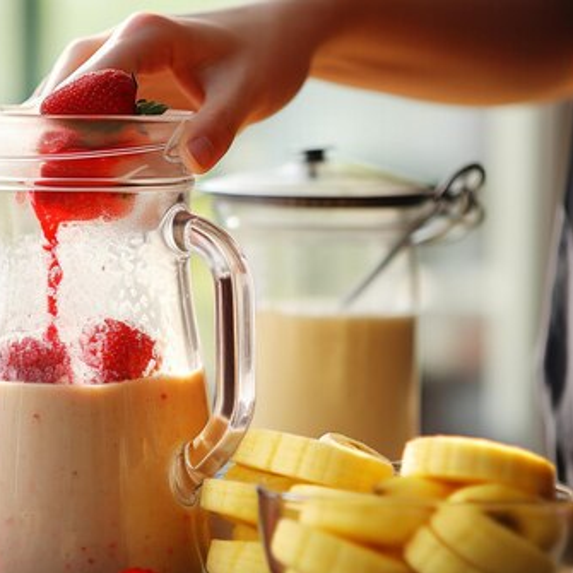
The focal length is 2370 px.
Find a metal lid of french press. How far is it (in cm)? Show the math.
Location: (322, 185)
Endpoints: (202, 183), (435, 189)
Apparent size = √((435 - 202)² + (189 - 183)²) = 233 px
True size ≈ 12.9 cm
Distance from the camera = focal length × true size / apparent size = 2370 × 12.9 / 233 = 131.2 cm
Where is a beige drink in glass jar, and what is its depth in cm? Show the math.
Location: (339, 289)
Endpoints: (339, 430), (342, 163)
Apparent size = √((342 - 339)² + (430 - 163)²) = 267 px
True size ≈ 15.0 cm
Distance from the camera = focal length × true size / apparent size = 2370 × 15.0 / 267 = 133.1 cm
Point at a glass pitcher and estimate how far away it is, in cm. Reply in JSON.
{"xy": [82, 358], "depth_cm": 99.4}
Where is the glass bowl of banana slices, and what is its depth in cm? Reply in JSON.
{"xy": [425, 551], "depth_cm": 89.1}
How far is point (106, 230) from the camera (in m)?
1.004
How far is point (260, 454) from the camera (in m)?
0.978
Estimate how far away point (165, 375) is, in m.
1.010
